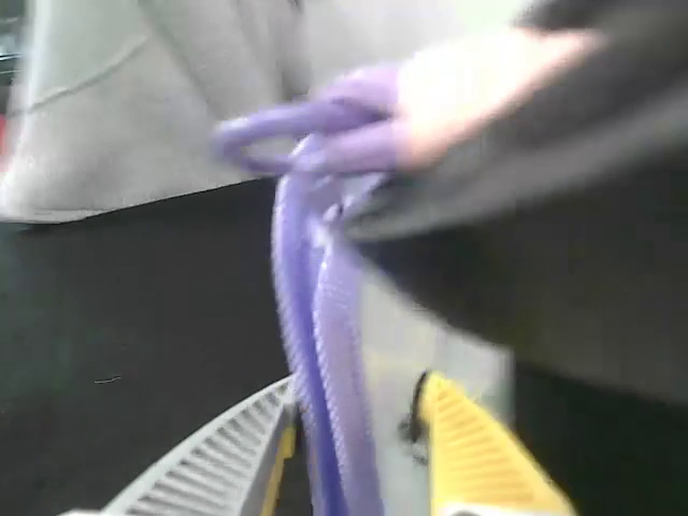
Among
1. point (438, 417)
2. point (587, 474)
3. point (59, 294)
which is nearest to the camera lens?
point (438, 417)

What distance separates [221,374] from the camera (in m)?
0.31

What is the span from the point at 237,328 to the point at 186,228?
112mm

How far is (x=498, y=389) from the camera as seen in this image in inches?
11.35

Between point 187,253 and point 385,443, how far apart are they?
206 millimetres

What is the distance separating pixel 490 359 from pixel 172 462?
244mm

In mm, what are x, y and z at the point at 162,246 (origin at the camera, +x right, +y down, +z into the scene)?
(-133, -5, 383)

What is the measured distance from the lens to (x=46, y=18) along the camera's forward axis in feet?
1.27

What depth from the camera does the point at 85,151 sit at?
0.43m

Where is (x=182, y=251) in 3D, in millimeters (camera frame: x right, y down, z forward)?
(-117, -1, 380)

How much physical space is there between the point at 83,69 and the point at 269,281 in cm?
24.0

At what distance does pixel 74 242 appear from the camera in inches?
15.45

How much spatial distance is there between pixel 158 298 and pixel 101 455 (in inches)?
4.34

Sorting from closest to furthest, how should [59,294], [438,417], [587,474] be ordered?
[438,417], [587,474], [59,294]

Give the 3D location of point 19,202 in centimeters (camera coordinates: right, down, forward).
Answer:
(-27.1, -4.4, 42.6)

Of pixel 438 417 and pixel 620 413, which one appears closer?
pixel 438 417

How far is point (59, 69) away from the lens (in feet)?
1.33

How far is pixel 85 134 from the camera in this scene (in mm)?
425

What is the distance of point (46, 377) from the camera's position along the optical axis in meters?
0.31

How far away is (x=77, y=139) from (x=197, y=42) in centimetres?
13.5

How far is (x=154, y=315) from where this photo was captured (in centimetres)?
33.9

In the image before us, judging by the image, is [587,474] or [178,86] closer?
[587,474]

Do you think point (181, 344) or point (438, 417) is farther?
point (181, 344)
